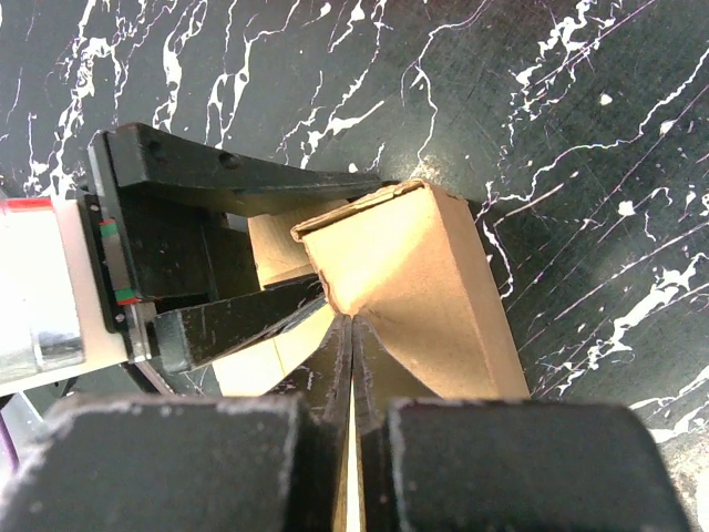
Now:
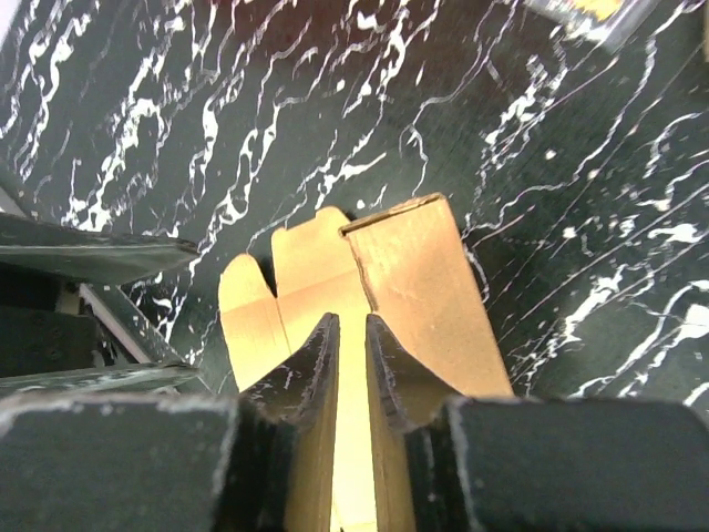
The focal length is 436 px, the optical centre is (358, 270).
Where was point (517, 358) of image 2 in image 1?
[548, 367]
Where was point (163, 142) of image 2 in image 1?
[121, 90]
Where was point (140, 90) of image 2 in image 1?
[90, 23]
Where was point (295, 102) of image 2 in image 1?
[270, 34]
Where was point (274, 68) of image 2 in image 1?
out of view
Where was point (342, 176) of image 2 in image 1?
[330, 131]
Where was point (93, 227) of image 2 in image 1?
[57, 194]
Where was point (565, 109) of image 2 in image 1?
[631, 31]
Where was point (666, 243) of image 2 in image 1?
out of view
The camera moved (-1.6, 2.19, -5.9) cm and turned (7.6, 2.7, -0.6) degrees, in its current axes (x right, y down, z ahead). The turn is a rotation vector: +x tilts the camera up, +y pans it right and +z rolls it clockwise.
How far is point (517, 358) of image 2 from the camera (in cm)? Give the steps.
Match in image 1: (548, 367)
Lens distortion: small
Without the rotation = (548, 367) rotated by (-7.6, -2.7, 0.6) degrees = (530, 429)
Disparity in y = 429 - 358 = 71 px
Pixels from centre = 429 - 270 = 159 px
Depth = (focal length · move down - pixels from centre · move ahead) / disparity = (436 · 2.19 - 159 · (-5.9)) / 71 = (954.84 - (-938.1)) / 71 = 1892.94 / 71 = 26.7 cm
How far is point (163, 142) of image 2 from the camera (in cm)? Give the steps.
Match in image 1: (121, 90)
Lens distortion: small
Without the rotation = (121, 90) rotated by (-7.6, -2.7, 0.6) degrees = (107, 148)
Disparity in x = 107 - 163 = -56 px
Pixels from centre = 107 - 358 = -251 px
Depth = (focal length · move right - pixels from centre · move ahead) / disparity = (436 · (-1.6) - (-251) · (-5.9)) / (-56) = (-697.6 - 1480.9) / (-56) = -2178.5 / (-56) = 38.9 cm
